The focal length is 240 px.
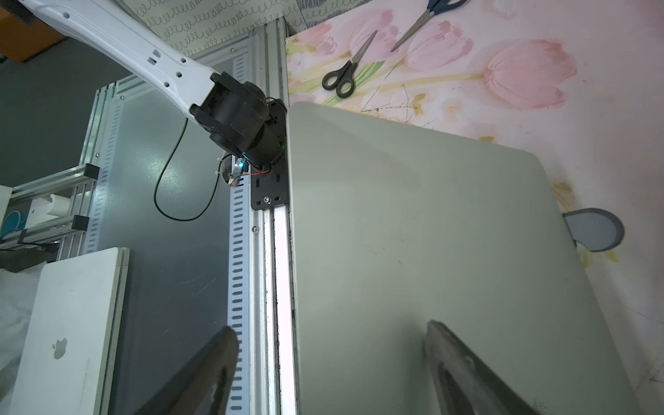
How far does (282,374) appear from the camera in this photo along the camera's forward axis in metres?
0.34

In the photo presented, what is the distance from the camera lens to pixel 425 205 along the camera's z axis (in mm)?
134

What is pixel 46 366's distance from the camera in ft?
1.41

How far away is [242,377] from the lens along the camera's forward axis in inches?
13.77

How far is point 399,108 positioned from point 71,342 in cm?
69.1

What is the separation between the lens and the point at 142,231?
1.570 ft

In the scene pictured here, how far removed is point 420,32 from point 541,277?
0.41m

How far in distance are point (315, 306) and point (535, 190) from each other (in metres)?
0.20

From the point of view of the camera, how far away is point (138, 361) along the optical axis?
0.41 m

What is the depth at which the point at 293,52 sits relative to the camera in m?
0.49

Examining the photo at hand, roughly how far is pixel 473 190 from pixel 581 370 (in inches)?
4.50

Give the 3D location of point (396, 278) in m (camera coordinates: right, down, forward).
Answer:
(0.030, 0.030, 0.112)

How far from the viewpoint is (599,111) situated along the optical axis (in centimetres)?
30.4

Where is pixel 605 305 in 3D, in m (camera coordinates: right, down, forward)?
(0.292, 0.097, 0.261)

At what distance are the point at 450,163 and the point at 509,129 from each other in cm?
25.4

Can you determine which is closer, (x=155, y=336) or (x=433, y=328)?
(x=433, y=328)

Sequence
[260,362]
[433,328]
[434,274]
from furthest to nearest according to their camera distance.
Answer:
[260,362], [434,274], [433,328]

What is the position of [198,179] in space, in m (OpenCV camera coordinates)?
(-0.266, -0.052, 0.471)

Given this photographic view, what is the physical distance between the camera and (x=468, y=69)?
0.37 metres

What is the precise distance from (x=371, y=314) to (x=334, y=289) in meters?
0.02

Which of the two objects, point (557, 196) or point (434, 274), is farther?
point (557, 196)

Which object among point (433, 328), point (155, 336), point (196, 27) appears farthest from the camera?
point (196, 27)

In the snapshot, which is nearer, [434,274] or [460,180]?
[434,274]
